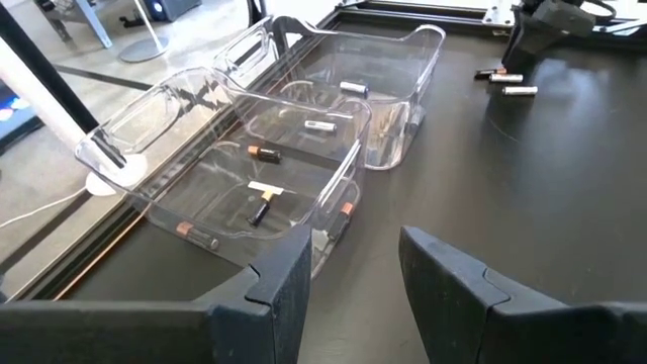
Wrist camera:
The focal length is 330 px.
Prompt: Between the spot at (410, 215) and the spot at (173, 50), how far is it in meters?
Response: 2.824

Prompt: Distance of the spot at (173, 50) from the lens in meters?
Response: 2.588

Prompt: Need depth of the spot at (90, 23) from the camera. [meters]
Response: 2.564

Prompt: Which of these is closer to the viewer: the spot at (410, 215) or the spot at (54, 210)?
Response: spot at (410, 215)

